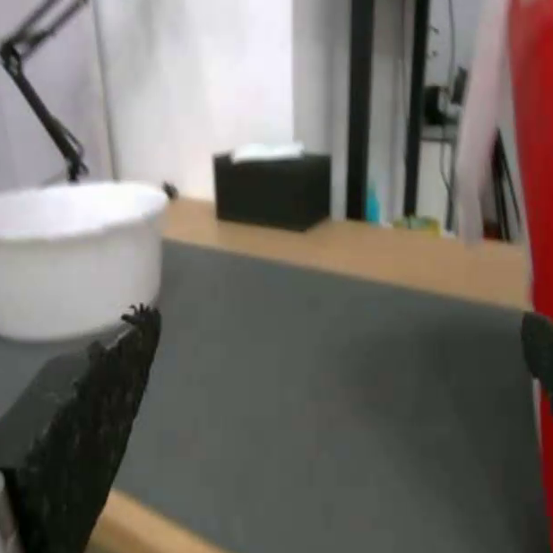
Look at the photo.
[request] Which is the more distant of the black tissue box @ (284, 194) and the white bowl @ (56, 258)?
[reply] The black tissue box.
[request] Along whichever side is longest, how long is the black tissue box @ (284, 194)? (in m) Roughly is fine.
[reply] 0.23 metres.
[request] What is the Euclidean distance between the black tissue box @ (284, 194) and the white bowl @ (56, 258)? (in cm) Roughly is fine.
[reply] 45 centimetres.
